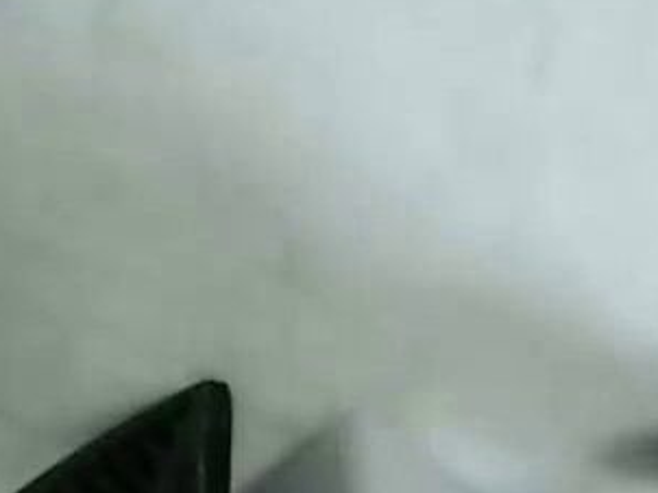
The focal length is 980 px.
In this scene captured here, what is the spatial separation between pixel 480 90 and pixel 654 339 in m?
0.036

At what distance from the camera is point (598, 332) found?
0.371 feet

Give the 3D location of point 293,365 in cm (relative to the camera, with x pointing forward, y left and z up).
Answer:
(11.4, 0.4, -1.4)

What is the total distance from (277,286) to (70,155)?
0.027 meters

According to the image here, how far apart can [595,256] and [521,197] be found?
11 mm

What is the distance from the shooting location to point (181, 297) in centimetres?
11.0

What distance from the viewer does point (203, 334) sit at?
11.2cm

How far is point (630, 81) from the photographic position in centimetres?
10.2

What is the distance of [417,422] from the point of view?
0.117 metres

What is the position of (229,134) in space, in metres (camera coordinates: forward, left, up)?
(0.103, 0.010, 0.012)

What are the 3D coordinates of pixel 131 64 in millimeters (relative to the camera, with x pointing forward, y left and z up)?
(102, 20, 19)

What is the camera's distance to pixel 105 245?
107 millimetres

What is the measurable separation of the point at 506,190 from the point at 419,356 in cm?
2.2

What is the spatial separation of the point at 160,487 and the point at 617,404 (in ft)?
0.178

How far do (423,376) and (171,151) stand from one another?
0.039 metres

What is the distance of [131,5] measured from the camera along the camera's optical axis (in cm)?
10.0

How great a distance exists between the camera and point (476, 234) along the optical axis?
0.354 feet

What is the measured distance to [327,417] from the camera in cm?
11.7
